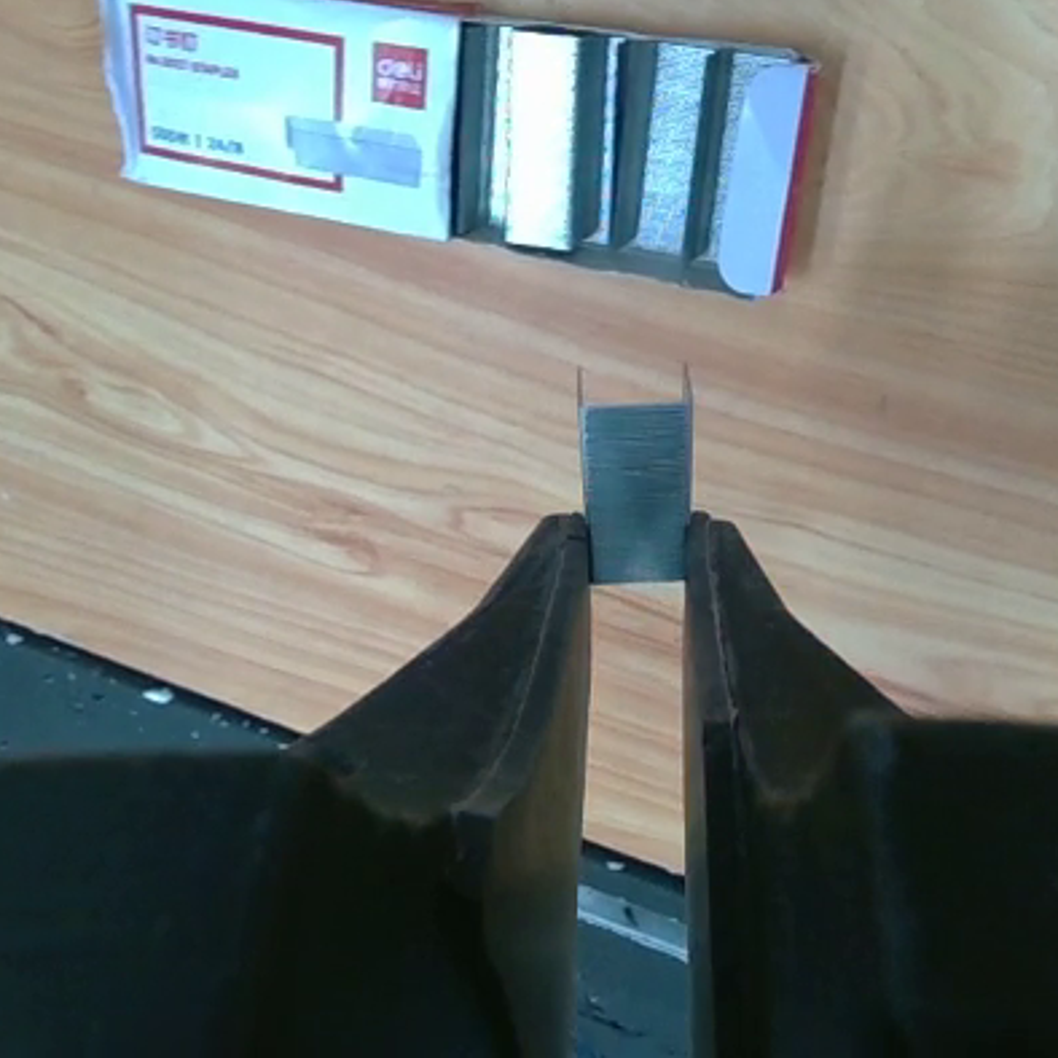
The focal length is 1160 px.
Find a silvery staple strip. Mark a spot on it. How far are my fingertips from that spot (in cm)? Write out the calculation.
Where the fingertips would meet: pixel (625, 543), depth: about 14.9 cm
Silvery staple strip: pixel (637, 439), depth: about 13.3 cm
Ahead = object depth - fingertip depth = 13.3 - 14.9 = -1.6 cm
Right of the fingertips: about 0.1 cm
Down from the fingertips: about -1.4 cm
Straight-line distance = sqrt(ahead^2 + right^2 + down^2) = sqrt((-1.6)^2 + 0.1^2 + (-1.4)^2) = 2.1 cm
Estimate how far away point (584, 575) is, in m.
0.124
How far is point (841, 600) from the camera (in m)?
0.221
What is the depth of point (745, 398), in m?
0.210
